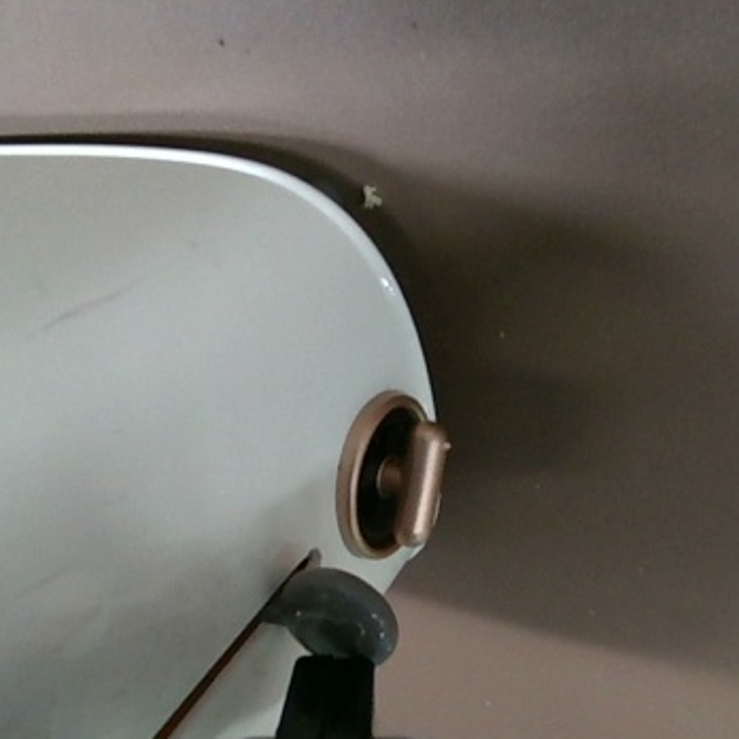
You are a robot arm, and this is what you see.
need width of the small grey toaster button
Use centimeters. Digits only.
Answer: 1.6
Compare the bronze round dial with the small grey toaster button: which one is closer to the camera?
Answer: small grey toaster button
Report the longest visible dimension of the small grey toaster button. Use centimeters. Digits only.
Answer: 2.5
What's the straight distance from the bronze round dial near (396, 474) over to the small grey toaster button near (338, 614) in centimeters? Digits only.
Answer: 4.7
